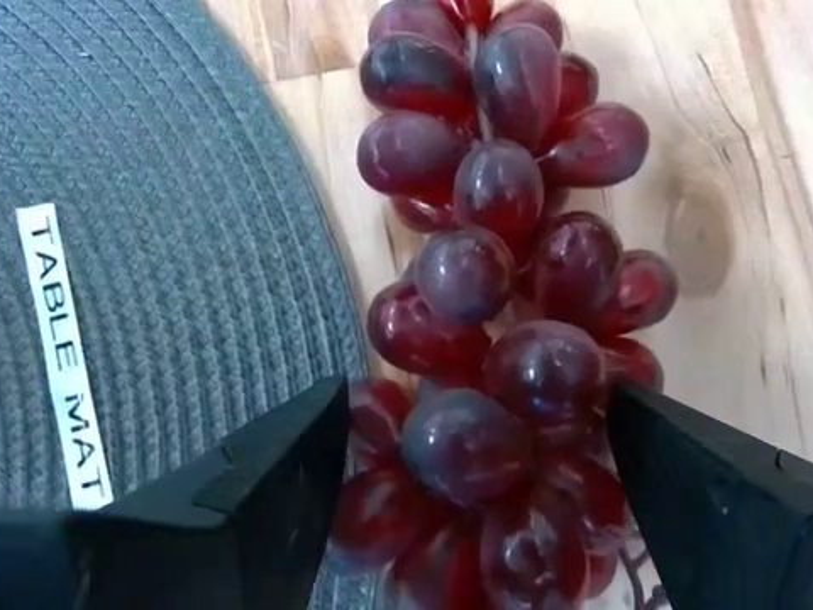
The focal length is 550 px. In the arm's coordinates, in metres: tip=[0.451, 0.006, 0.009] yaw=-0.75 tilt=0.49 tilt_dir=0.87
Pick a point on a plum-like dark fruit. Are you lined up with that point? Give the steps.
Plum-like dark fruit: at (466, 449)
Going straight down, the gripper lands at: (489, 406)
Offset right in the picture ~ -0.005 m
Offset up in the picture ~ -0.006 m
Picture right, in the arm's axes = (cos(yaw), sin(yaw)) = (cos(-0.75), sin(-0.75)) = (0.732, -0.682)
Picture up, in the arm's axes = (-sin(yaw), cos(yaw)) = (0.682, 0.732)
Move = offset right * picture right + offset up * picture up = -0.005 * (0.732, -0.682) + (-0.006) * (0.682, 0.732) = (-0.008, -0.001) m
Target = tip + move = (0.451, 0.006) + (-0.008, -0.001) = (0.443, 0.005) m
Distance to move = sqrt((-0.008)**2 + (-0.001)**2) = 0.008 m
Lined up (within 0.02 m)? 0.008 < 0.02, so yes
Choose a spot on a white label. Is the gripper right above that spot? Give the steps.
White label: at (38, 221)
Going straight down, the gripper lands at: (489, 406)
Offset right in the picture ~ -0.105 m
Offset up in the picture ~ 0.043 m
Picture right, in the arm's axes = (cos(yaw), sin(yaw)) = (cos(-0.75), sin(-0.75)) = (0.732, -0.682)
Picture up, in the arm's axes = (-sin(yaw), cos(yaw)) = (0.682, 0.732)
Move = offset right * picture right + offset up * picture up = -0.105 * (0.732, -0.682) + 0.043 * (0.682, 0.732) = (-0.048, 0.103) m
Target = tip + move = (0.451, 0.006) + (-0.048, 0.103) = (0.403, 0.109) m
Distance to move = sqrt((-0.048)**2 + 0.103**2) = 0.114 m
Lined up (within 0.02 m)? 0.114 >= 0.02, so no
